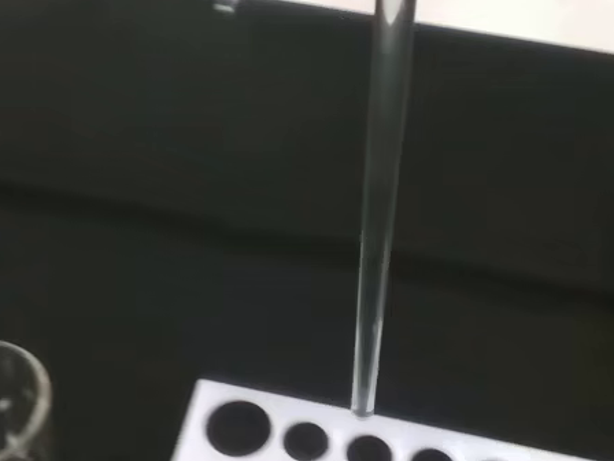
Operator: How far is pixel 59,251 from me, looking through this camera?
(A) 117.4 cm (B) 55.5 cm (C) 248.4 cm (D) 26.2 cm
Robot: B
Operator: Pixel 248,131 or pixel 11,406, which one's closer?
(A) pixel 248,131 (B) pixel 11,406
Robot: B
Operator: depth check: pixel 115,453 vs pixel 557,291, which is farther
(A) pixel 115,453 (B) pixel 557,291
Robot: B
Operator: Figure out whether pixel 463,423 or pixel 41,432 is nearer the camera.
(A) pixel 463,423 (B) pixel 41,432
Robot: B
